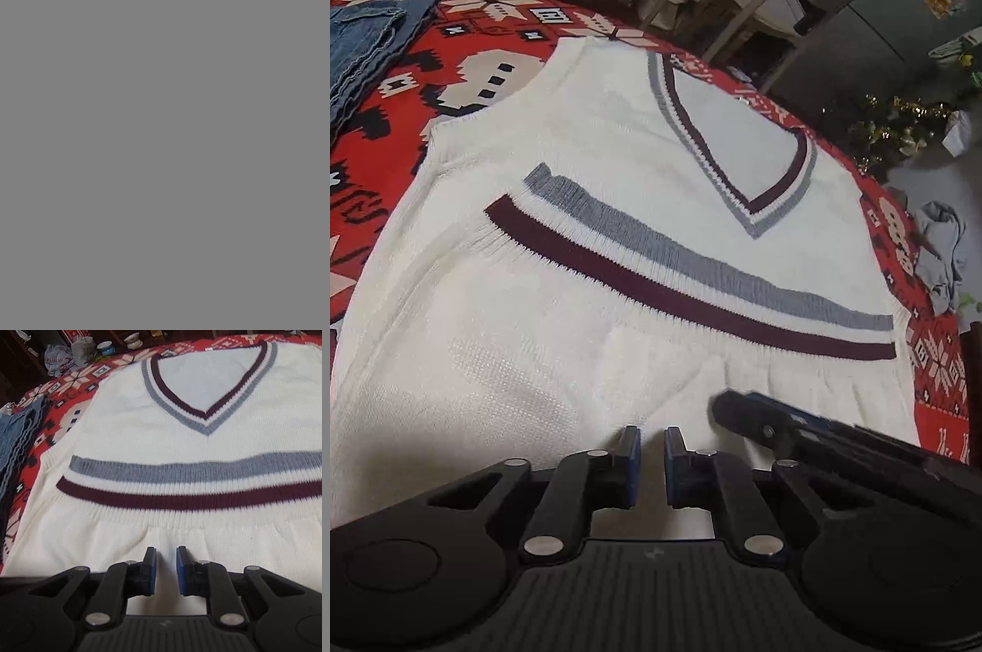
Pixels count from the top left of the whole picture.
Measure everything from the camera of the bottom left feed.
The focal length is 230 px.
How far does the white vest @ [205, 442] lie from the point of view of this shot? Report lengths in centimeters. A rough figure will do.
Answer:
I'd say 21 cm.
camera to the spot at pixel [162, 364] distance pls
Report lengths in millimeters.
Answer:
307 mm or so.
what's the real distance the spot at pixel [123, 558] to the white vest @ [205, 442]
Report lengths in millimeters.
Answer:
About 127 mm.
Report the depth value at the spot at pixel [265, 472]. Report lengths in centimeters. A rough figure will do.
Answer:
It's about 17 cm away.
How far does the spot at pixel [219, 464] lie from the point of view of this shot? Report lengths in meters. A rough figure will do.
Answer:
I'd say 0.19 m.
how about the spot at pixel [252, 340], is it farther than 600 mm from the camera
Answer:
nope
